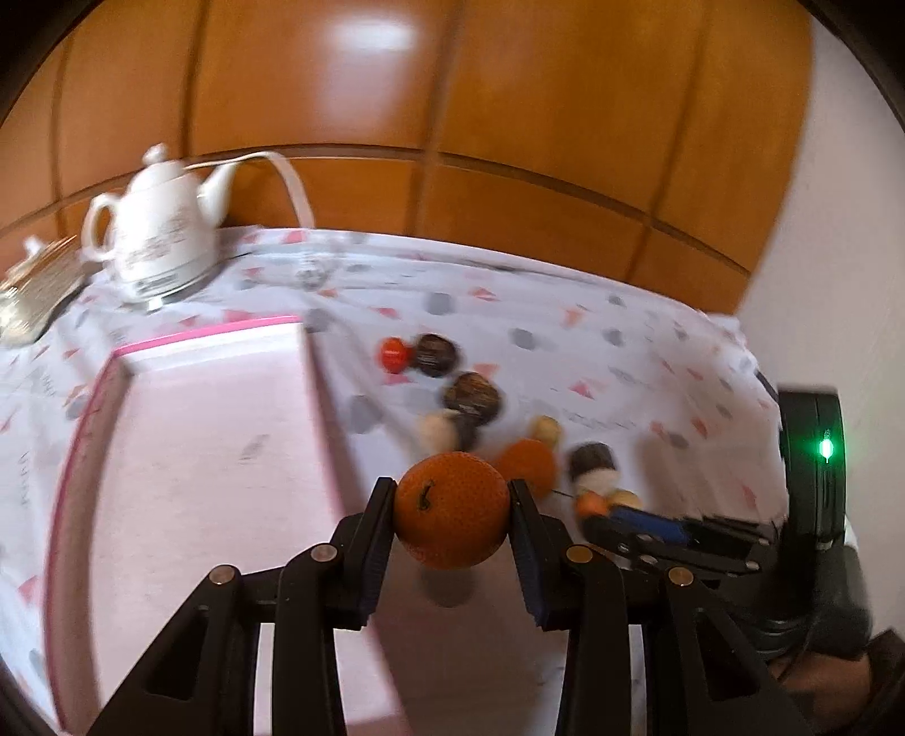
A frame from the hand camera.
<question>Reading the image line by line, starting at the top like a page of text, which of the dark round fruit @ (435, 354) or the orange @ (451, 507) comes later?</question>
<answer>the orange</answer>
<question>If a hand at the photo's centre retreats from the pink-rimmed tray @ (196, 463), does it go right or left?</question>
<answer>right</answer>
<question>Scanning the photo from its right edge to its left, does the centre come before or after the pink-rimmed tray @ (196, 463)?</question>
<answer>before</answer>
